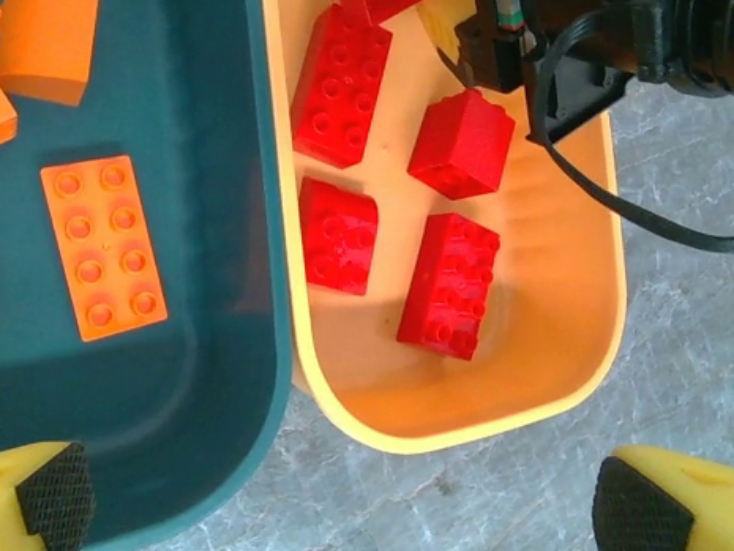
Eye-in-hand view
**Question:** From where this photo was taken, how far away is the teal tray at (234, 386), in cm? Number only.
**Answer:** 21.4

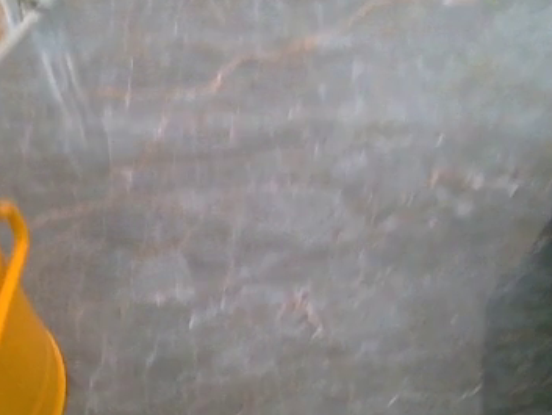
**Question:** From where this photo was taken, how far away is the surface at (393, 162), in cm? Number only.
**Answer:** 29.7

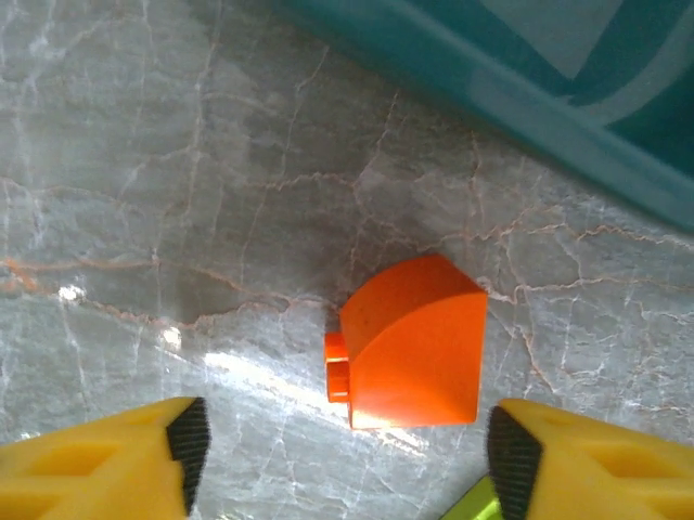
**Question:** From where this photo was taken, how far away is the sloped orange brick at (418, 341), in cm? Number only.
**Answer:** 8.9

